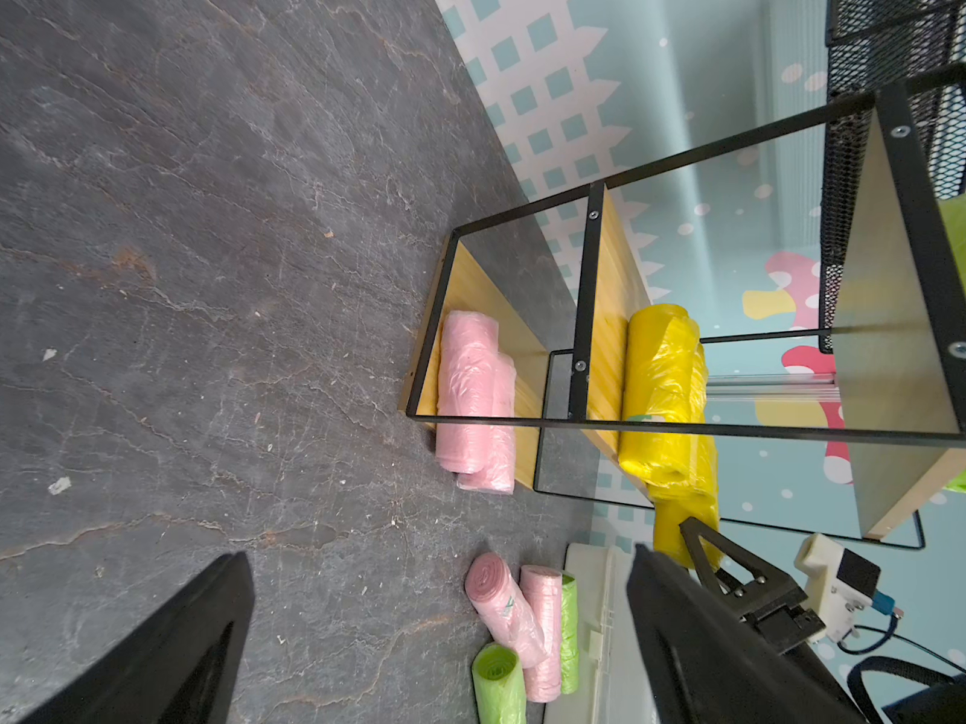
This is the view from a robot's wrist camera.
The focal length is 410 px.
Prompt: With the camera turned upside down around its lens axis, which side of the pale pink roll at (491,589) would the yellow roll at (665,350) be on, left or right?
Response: Left.

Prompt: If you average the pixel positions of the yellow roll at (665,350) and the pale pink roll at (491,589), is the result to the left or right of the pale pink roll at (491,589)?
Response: Right.

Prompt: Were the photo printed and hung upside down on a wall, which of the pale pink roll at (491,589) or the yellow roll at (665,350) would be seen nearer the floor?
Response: The yellow roll.

